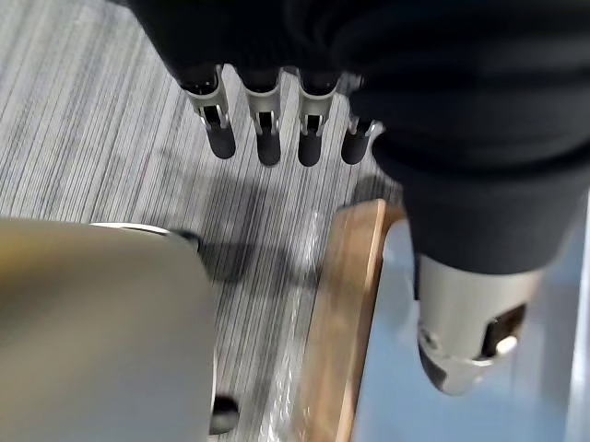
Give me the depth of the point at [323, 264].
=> Approx. 59.0cm
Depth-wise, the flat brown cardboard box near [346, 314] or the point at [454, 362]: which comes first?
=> The point at [454, 362]
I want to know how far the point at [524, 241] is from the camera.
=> Approx. 7.4cm
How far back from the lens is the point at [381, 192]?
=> Approx. 64.9cm
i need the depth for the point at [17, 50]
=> Approx. 50.6cm
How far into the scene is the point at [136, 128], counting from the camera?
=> Approx. 53.6cm
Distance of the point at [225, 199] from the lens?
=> Approx. 55.2cm
